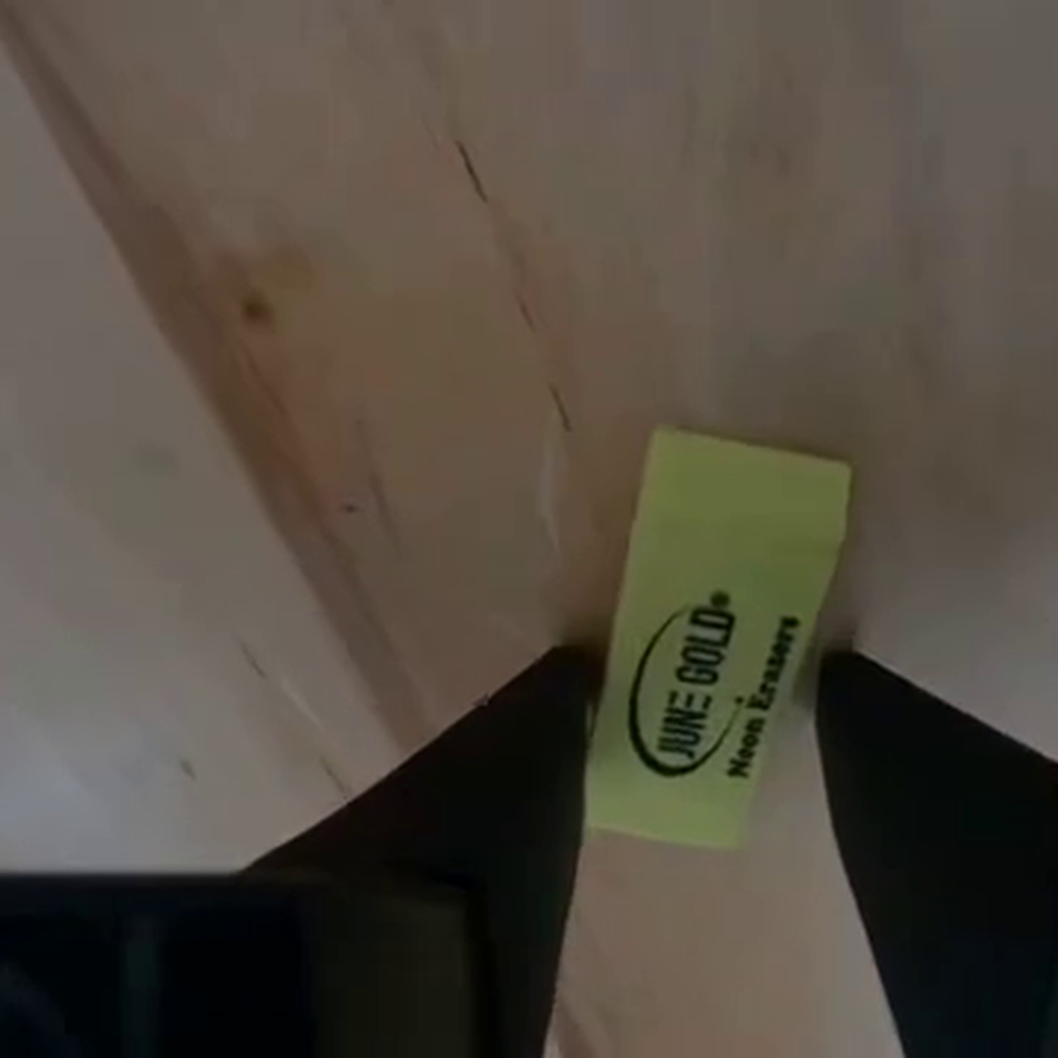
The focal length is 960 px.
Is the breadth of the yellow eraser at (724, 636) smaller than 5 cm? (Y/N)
Y
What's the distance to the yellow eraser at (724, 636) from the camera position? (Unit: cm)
10.1 cm, roughly.
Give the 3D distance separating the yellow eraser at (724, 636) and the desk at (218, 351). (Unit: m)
0.058 m or so.
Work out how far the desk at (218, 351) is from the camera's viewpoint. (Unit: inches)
3.6 in from the camera.
